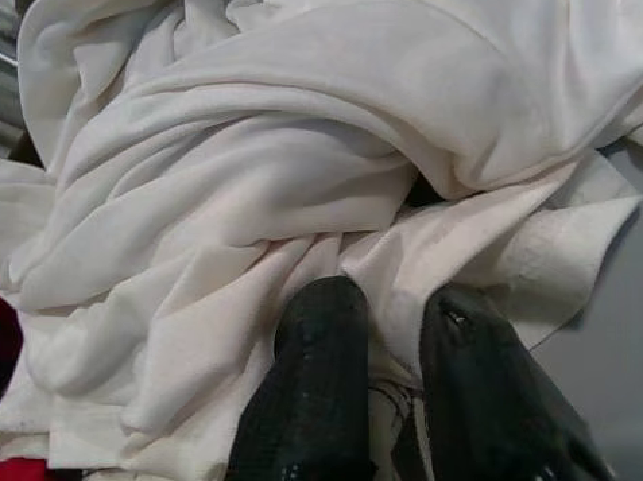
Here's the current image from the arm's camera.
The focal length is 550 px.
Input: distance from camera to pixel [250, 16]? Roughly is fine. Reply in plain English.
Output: It's 17 centimeters away.
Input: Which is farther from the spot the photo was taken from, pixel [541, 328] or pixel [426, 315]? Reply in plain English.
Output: Pixel [541, 328], I'd say.
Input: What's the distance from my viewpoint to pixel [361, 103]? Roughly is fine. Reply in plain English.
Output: 9 centimeters, roughly.
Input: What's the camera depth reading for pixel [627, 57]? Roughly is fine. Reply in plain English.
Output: It's 10 centimeters away.
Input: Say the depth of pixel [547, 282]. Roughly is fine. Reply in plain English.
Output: Its depth is about 10 centimeters.
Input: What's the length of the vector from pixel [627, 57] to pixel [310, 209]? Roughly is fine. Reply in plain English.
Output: It comes to 7 centimeters.
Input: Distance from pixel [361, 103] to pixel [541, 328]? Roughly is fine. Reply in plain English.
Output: That's roughly 6 centimeters.
